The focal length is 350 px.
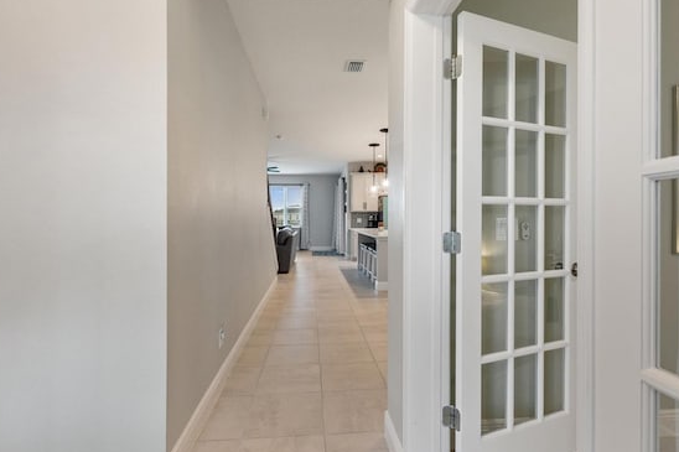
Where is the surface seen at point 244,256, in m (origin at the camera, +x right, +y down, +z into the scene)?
(-0.86, 0.28, 3.16)

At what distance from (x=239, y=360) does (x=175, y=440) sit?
1145 millimetres

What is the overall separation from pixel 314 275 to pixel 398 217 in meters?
5.23

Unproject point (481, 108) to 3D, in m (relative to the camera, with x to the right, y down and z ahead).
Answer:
(0.56, -0.46, 1.35)

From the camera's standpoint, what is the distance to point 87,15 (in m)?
1.38

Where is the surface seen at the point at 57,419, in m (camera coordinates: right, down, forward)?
(-1.13, 0.77, 1.41)

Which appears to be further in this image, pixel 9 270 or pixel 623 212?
pixel 9 270

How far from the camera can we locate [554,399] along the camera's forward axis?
5.23 feet

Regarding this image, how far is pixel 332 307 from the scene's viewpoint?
14.2 feet

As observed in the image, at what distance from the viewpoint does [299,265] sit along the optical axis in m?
8.04

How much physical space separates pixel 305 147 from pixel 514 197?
617 cm

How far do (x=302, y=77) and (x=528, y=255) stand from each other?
3.10 metres

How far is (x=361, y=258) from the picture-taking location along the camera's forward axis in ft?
22.7

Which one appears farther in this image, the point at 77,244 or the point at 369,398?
the point at 369,398

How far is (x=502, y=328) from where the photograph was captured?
1.48m

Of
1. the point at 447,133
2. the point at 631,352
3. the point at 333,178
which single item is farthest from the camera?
the point at 333,178

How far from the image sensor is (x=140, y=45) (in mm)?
1397

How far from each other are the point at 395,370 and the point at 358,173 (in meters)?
7.56

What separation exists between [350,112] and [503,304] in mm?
3959

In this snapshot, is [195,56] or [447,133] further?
[195,56]

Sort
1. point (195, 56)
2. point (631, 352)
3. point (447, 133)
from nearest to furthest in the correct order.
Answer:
1. point (631, 352)
2. point (447, 133)
3. point (195, 56)

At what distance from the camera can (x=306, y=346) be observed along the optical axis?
3.02 m

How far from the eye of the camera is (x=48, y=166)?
1.38 meters
